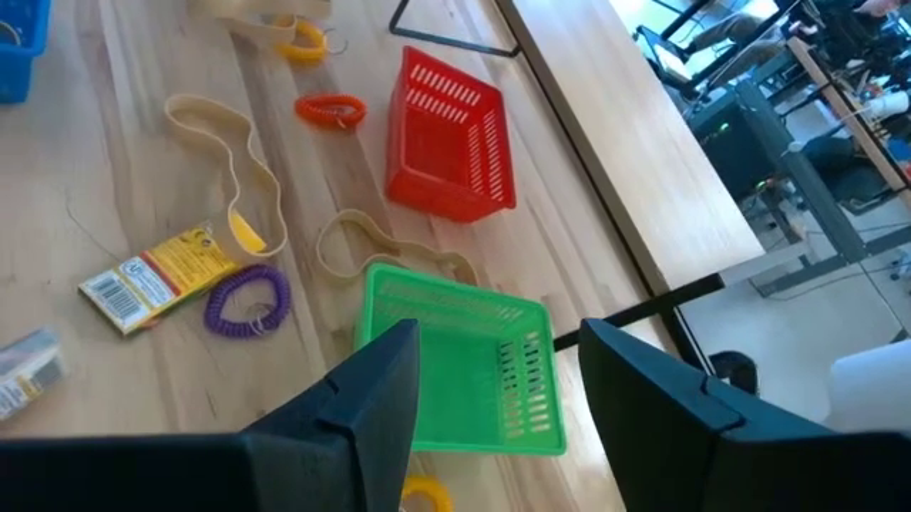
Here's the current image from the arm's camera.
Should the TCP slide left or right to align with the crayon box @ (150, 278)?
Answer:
left
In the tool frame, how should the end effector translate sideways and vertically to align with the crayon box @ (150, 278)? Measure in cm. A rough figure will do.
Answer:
left by 19 centimetres, down by 5 centimetres
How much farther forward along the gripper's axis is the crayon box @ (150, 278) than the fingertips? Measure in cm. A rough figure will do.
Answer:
15 centimetres
